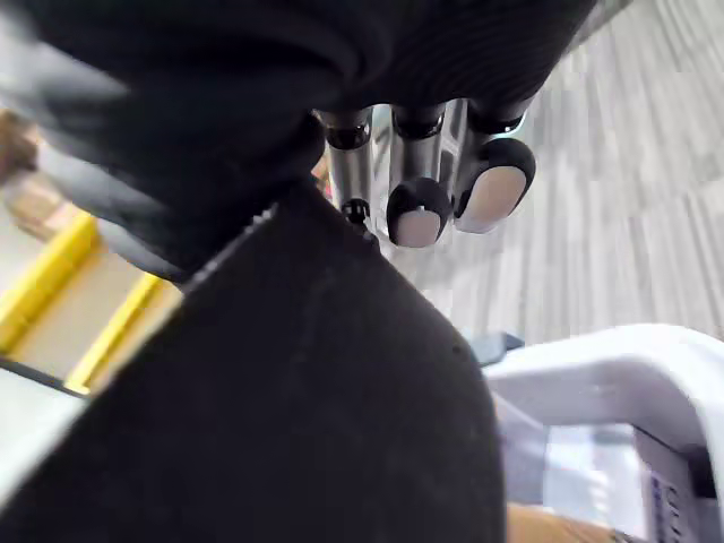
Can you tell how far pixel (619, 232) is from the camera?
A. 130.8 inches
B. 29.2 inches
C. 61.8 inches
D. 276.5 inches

B

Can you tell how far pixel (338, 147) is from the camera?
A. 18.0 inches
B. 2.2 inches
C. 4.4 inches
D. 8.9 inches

C

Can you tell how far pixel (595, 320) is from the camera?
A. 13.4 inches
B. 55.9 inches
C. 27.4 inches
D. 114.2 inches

C

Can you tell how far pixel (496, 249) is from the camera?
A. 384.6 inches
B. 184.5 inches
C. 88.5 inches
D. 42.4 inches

D

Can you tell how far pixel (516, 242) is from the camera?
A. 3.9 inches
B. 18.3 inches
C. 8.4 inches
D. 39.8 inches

D

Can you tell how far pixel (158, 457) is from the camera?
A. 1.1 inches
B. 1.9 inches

B

